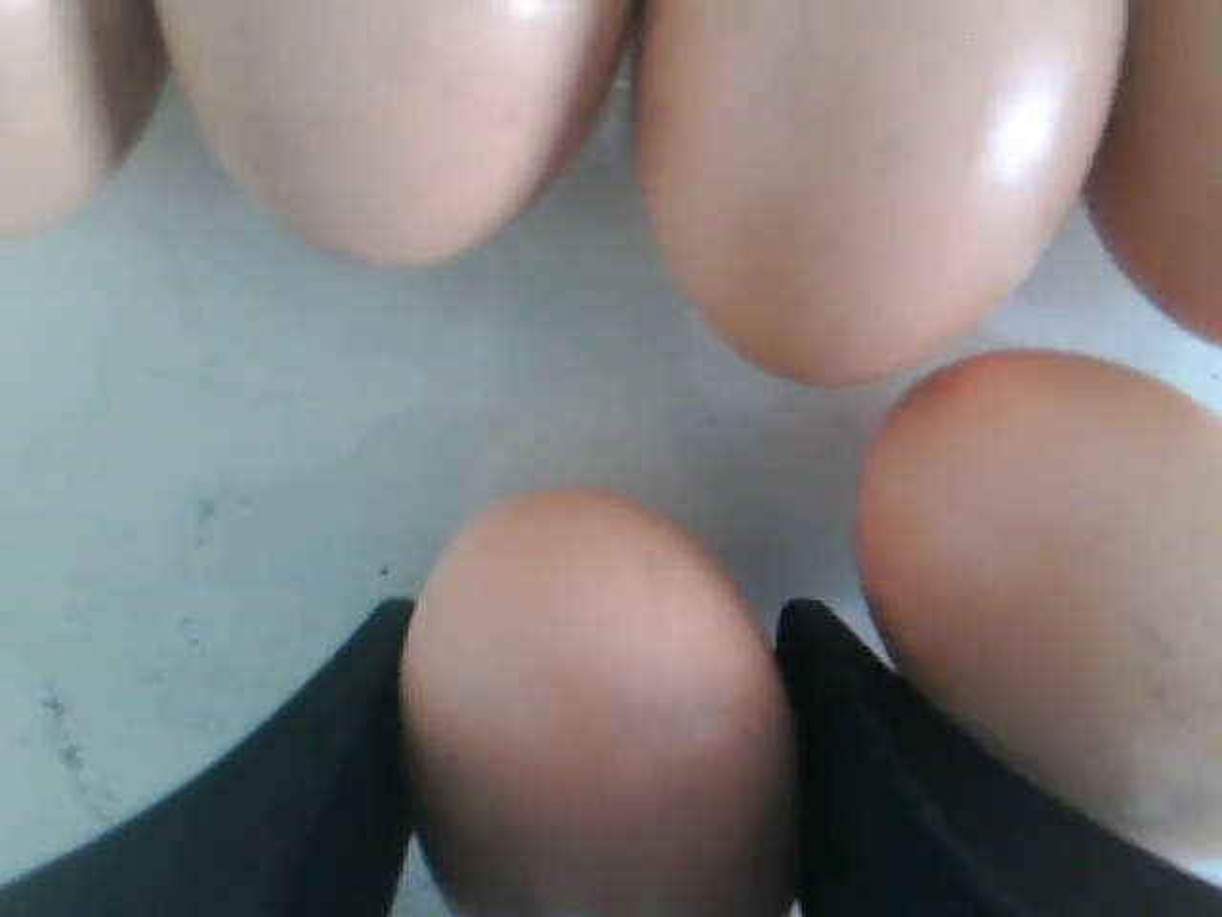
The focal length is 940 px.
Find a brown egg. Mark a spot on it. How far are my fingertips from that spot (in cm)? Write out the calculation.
Where the fingertips would meet: at (603, 667), depth ≈ 12.0 cm
Brown egg: at (600, 736), depth ≈ 8.3 cm
Ahead = object depth - fingertip depth = 8.3 - 12.0 = -3.7 cm
Right of the fingertips ≈ 0.0 cm
Down from the fingertips ≈ -0.4 cm
Total distance = √(ahead² + right² + down²) = √((-3.7)² + 0.0² + (-0.4)²) = 3.7 cm
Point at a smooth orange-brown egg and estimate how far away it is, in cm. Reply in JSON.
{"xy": [83, 62], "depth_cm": 8.3}
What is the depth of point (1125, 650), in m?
0.081
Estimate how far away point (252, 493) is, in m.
0.129
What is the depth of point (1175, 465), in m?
0.085
